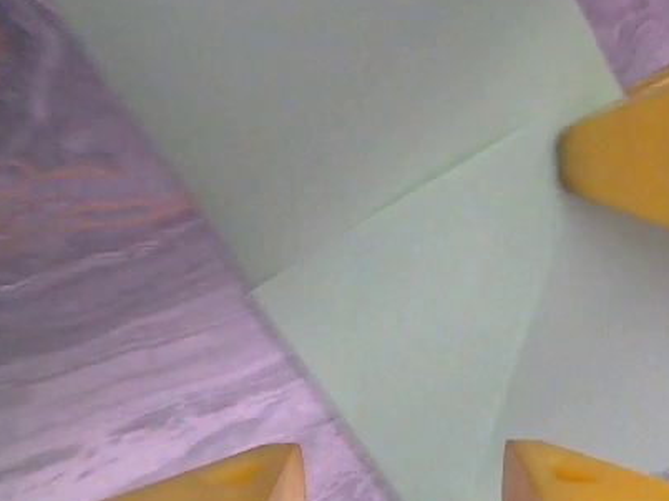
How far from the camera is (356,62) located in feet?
0.489

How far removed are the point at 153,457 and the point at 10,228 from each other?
0.057m

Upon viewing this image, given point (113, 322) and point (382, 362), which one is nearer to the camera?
point (113, 322)

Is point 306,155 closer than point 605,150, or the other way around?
point 605,150

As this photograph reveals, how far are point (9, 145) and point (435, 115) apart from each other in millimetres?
91

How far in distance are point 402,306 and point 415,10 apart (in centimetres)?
7.0

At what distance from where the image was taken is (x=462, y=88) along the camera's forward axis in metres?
0.149

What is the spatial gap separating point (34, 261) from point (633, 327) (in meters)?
0.137

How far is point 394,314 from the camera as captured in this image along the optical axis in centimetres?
16.2

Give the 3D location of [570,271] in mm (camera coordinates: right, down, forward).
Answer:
(58, 5, 155)

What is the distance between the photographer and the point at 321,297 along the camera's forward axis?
16.3 centimetres

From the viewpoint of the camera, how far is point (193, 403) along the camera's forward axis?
152 millimetres

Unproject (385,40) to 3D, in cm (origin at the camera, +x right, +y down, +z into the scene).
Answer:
(1.2, -4.8, 14.7)

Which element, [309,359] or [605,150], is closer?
[605,150]

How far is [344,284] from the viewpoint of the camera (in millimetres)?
162

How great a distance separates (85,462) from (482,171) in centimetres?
10.8

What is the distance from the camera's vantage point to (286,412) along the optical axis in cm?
16.3

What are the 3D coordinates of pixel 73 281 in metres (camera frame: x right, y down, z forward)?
(-0.054, 0.006, 0.141)

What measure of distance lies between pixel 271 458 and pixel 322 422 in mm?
85

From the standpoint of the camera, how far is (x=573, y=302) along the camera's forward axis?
15.7 centimetres

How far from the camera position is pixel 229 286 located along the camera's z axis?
158mm
